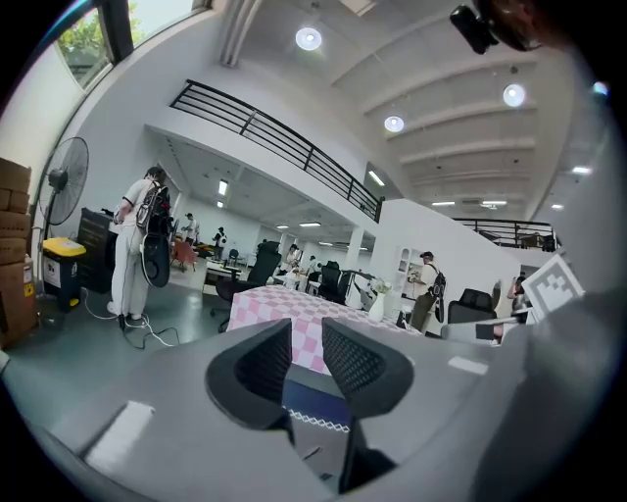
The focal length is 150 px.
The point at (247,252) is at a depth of 560.2 centimetres.
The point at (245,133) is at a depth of 235.1 centimetres.
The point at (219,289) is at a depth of 155.3 centimetres.
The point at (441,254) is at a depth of 276.1 centimetres.
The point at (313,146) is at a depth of 318.4 centimetres.
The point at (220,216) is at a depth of 508.7 centimetres.
